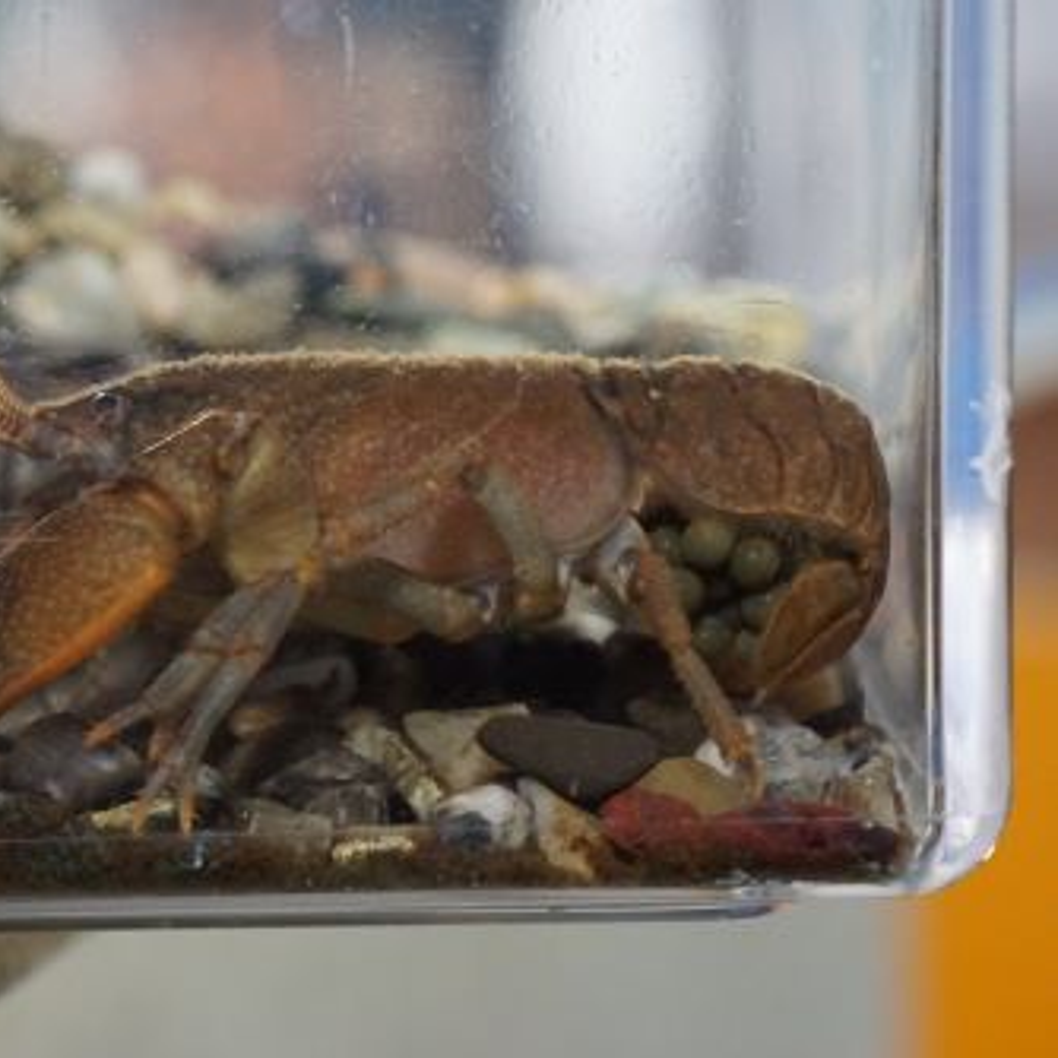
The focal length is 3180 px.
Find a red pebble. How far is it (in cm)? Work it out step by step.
Location: (745, 834)
Edges: (603, 825), (898, 844)
Apparent size = √((898 − 603)² + (844 − 825)²) = 296 px
True size ≈ 2.2 cm
Depth = focal length × true size / apparent size = 3180 × 2.2 / 296 = 23.6 cm
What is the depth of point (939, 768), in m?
0.243
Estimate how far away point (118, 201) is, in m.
0.234
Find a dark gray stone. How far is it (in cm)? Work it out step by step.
Location: (571, 752)
Edges: (479, 736), (650, 764)
Apparent size = √((650 − 479)² + (764 − 736)²) = 173 px
True size ≈ 1.3 cm
Depth = focal length × true size / apparent size = 3180 × 1.3 / 173 = 23.9 cm
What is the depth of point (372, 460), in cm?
24.2
